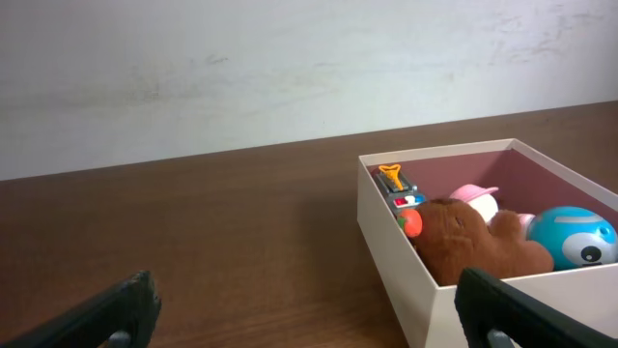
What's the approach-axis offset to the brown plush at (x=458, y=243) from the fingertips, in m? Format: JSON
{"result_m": 0.130}

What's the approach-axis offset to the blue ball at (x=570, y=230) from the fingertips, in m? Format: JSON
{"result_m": 0.133}

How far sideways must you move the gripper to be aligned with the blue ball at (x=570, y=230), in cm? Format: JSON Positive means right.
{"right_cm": 20.9}

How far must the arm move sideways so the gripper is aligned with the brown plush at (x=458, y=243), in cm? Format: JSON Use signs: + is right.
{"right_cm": 11.9}

